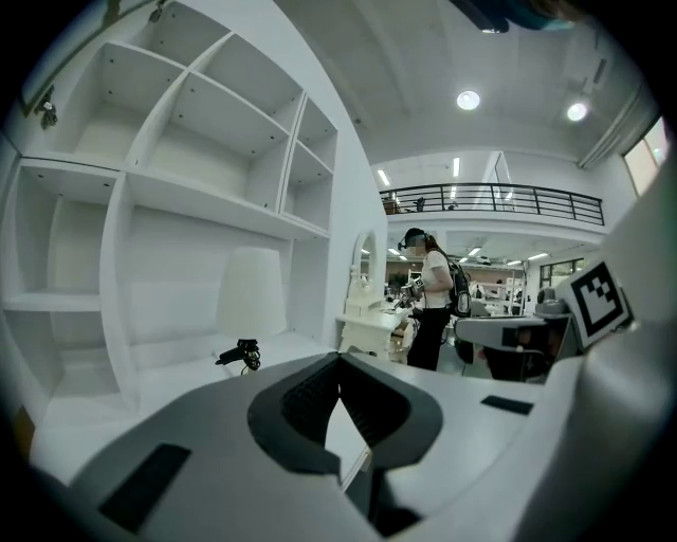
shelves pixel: <201, 200>
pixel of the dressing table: <371, 324>
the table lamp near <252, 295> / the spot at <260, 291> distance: 1.6 centimetres.
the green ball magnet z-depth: Not in view.
